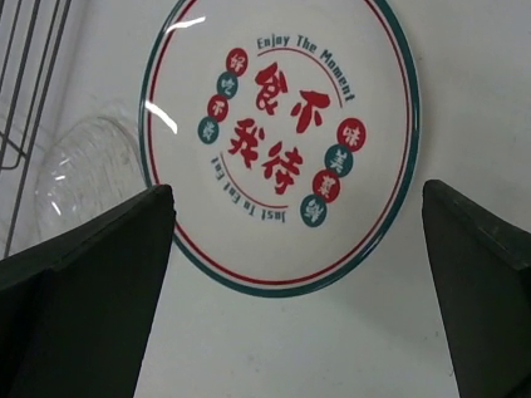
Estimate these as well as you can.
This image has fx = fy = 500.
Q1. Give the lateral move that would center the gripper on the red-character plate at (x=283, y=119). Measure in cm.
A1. Should be 1.3 centimetres left.

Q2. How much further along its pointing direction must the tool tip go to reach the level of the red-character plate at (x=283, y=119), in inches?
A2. Estimated 4.5 inches.

